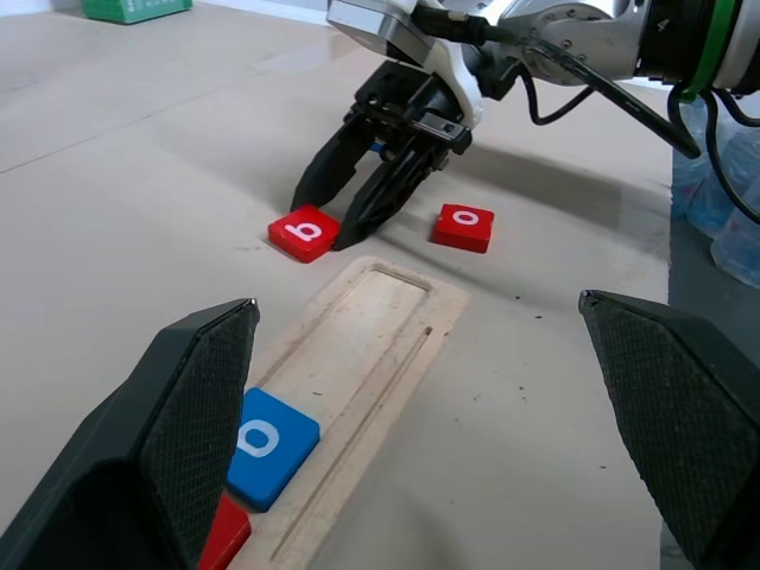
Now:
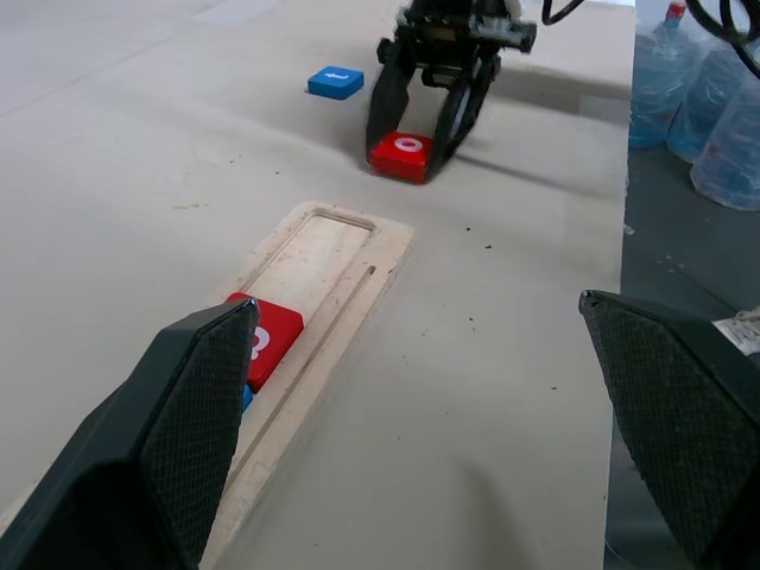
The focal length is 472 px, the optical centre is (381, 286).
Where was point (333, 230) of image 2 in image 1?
[390, 287]
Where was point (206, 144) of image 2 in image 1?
[269, 189]
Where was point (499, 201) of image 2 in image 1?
[548, 272]
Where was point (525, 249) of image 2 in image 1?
[574, 323]
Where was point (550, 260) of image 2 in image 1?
hidden
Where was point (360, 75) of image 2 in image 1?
hidden
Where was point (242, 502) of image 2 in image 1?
[304, 554]
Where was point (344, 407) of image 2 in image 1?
[402, 466]
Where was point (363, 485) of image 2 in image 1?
[420, 548]
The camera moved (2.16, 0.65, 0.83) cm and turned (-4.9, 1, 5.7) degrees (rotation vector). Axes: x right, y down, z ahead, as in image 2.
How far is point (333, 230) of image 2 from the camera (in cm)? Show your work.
Match in image 1: (390, 287)
Lens distortion: small
With the camera's turn undone = (390, 287) rotated by (4.9, -1, -5.7) degrees = (380, 246)
Parallax in x = 380 - 333 = 47 px
Pixels from centre = 380 - 381 = -1 px
Depth = (focal length · move right - pixels from centre · move ahead) / parallax = (472 · 2.16 - (-1) · 0.83) / 47 = (1019.52 - (-0.83)) / 47 = 1020.35 / 47 = 21.7 cm
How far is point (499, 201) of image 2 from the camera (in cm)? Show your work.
Match in image 1: (548, 272)
Lens distortion: small
With the camera's turn undone = (548, 272) rotated by (4.9, -1, -5.7) degrees = (536, 215)
Parallax in x = 536 - 499 = 37 px
Pixels from centre = 536 - 381 = 155 px
Depth = (focal length · move right - pixels from centre · move ahead) / parallax = (472 · 2.16 - 155 · 0.83) / 37 = (1019.52 - 128.65) / 37 = 890.87 / 37 = 24.1 cm
